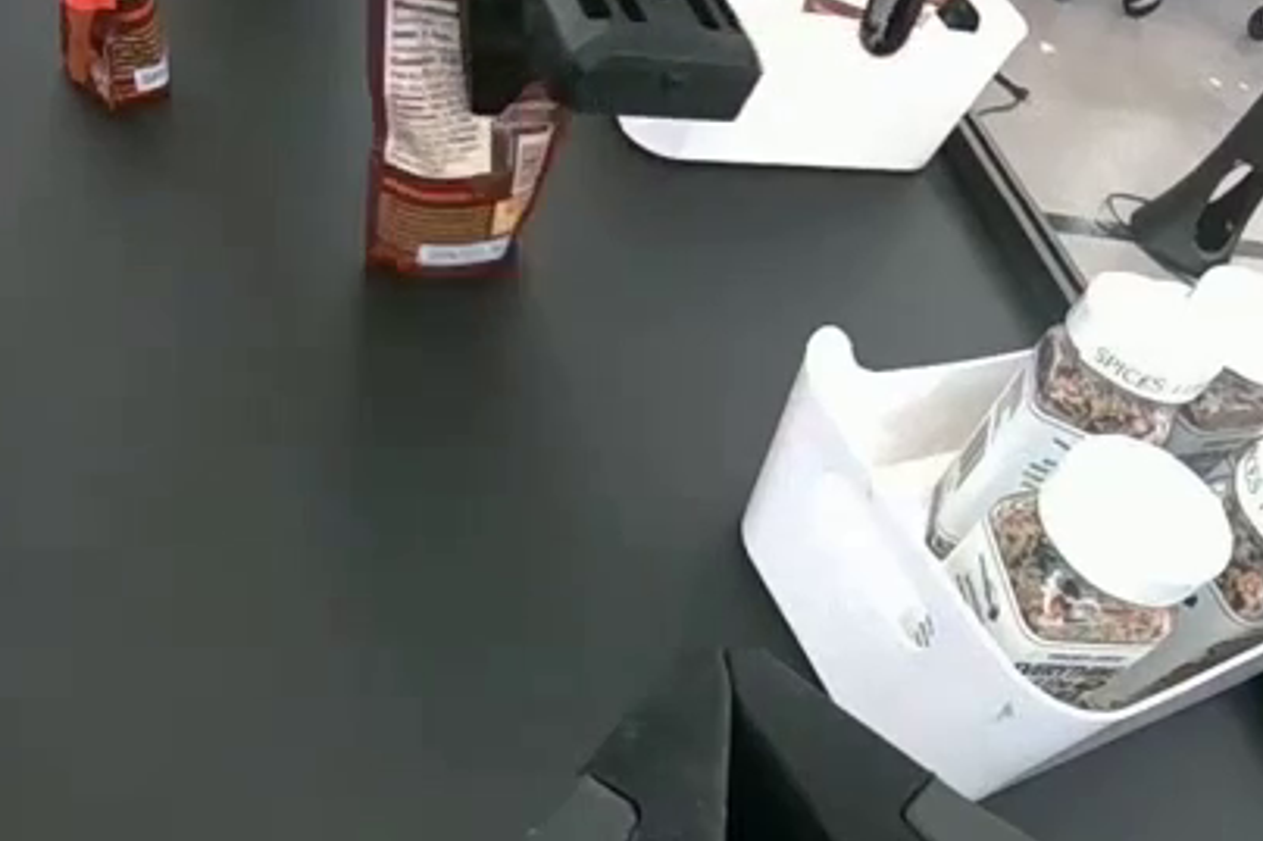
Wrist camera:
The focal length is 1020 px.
**Swinging the camera to the right, is the white lid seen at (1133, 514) lost from view earlier or later than the middle of the current shot?**
Later

**A person stands in front of the camera, facing it. Which of their hands, right or left, is nearer to the white lid?**
Left

